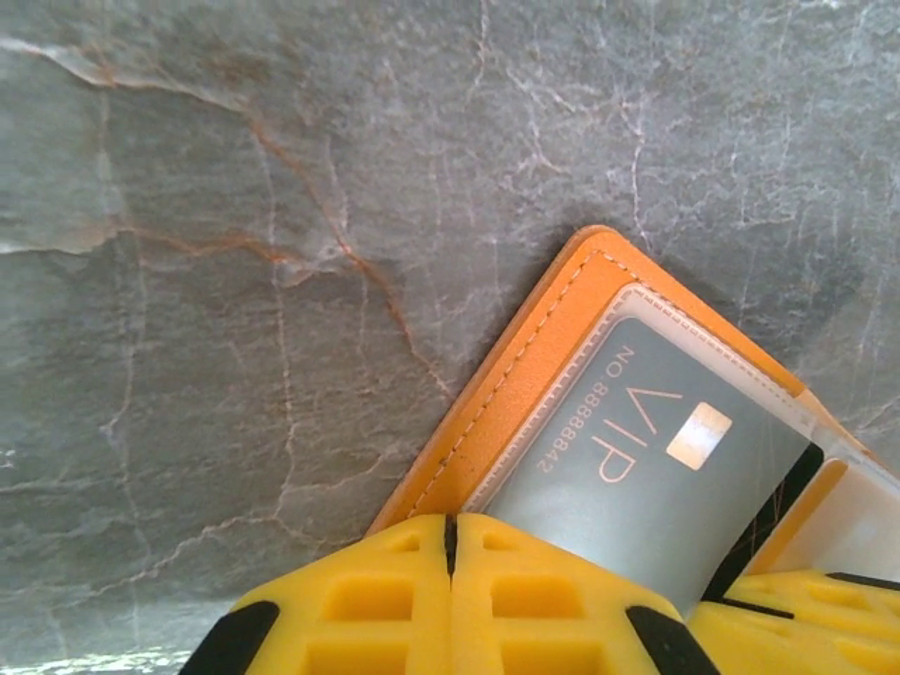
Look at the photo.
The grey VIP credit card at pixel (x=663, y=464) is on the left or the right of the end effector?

Right

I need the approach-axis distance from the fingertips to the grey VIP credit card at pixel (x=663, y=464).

0.8 centimetres

